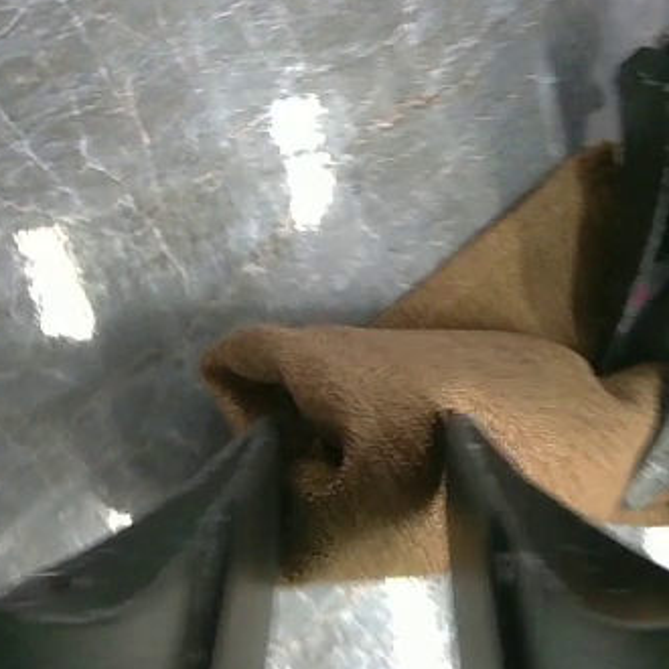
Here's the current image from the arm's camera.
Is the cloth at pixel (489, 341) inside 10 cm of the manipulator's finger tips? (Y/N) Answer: Y
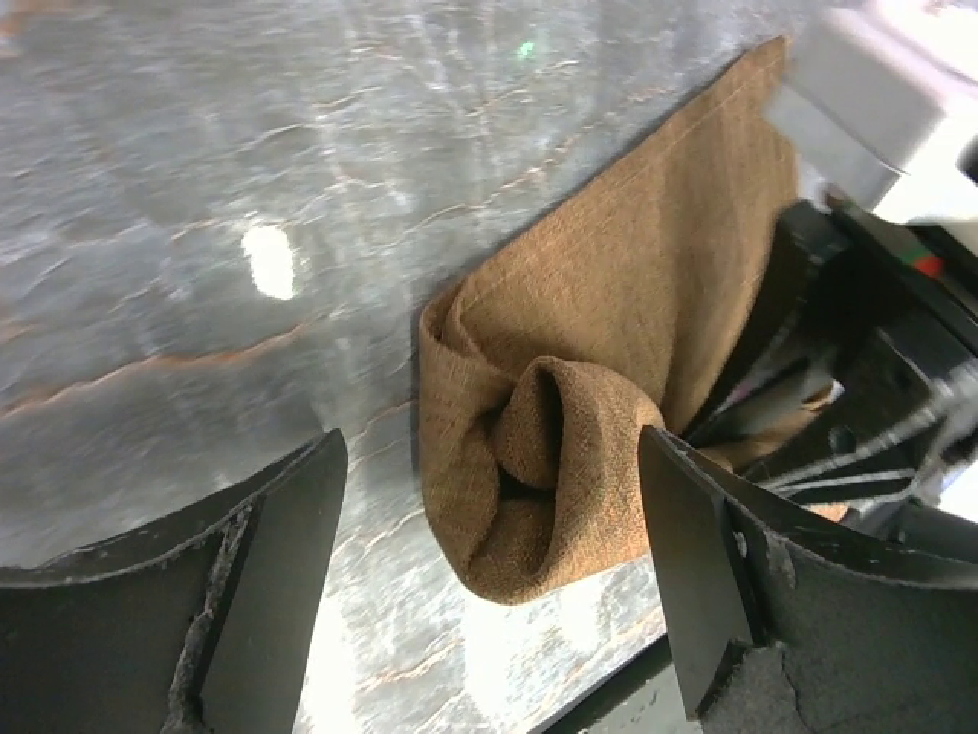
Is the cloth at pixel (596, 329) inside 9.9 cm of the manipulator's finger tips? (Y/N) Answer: Y
